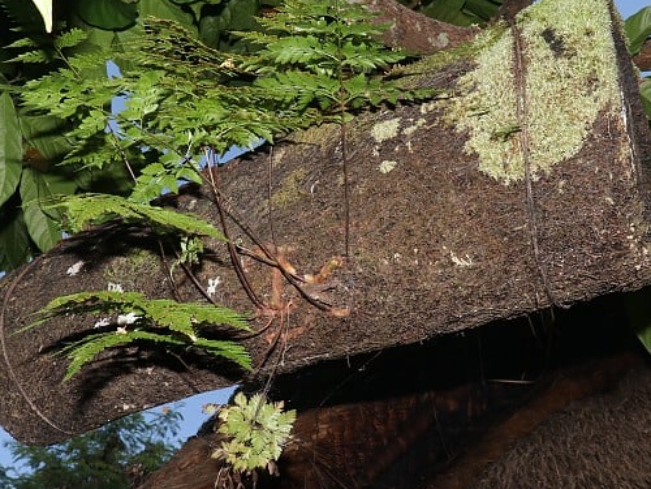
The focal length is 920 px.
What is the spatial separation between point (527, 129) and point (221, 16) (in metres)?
1.23

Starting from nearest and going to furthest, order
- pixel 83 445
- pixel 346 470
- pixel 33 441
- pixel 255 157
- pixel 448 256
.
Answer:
pixel 448 256 → pixel 255 157 → pixel 33 441 → pixel 346 470 → pixel 83 445

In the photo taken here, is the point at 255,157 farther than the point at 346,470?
No

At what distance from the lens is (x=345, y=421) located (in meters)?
2.53

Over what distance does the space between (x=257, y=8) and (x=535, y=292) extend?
1301mm

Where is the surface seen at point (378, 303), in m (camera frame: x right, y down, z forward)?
(0.07, 0.07, 1.16)

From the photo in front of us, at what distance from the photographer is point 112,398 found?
1471 mm

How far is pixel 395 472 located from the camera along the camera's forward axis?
8.55 ft

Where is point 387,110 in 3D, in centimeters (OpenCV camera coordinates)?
(8, -18, 122)

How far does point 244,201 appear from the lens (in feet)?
4.25

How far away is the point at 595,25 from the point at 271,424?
2.09 ft

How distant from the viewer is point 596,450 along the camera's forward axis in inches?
98.1

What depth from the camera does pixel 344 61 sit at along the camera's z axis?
1.15 meters

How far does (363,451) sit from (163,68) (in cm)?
162

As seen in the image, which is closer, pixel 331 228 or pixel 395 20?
pixel 331 228

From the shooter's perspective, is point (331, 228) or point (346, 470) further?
point (346, 470)

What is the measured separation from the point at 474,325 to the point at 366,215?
7.6 inches

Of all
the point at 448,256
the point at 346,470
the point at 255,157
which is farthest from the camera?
the point at 346,470

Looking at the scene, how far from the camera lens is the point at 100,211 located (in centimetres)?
104

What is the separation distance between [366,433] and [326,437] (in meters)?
0.16

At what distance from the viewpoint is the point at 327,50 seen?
114 centimetres

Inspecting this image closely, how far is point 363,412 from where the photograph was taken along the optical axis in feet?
8.53

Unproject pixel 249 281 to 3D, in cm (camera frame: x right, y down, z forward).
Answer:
(-10, 5, 125)
